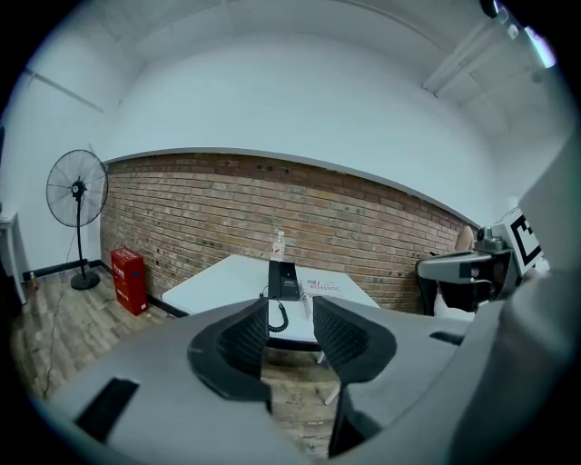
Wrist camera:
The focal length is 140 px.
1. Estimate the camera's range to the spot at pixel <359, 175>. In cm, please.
I'd say 82.9 centimeters.
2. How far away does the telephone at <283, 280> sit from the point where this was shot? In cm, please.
Its depth is about 54.2 centimeters.
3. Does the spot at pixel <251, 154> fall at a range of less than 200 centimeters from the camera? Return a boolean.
True
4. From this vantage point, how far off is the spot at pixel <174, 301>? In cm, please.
Depth: 32.1 centimeters.
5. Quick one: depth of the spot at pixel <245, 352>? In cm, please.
6.9 centimeters from the camera.
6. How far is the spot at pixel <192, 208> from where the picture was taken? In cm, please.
The depth is 92.2 centimeters.
